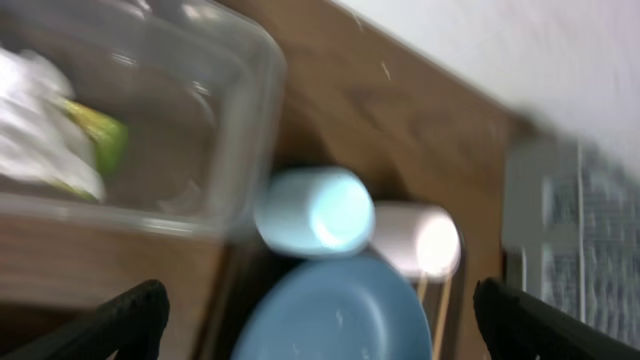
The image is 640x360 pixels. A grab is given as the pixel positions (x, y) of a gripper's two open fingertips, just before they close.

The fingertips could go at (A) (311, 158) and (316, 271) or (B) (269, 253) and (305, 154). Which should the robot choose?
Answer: A

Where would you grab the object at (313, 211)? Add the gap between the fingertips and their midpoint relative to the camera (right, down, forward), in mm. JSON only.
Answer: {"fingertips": [[312, 161], [321, 266]], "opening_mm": 84, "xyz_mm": [-4, 26, 258]}

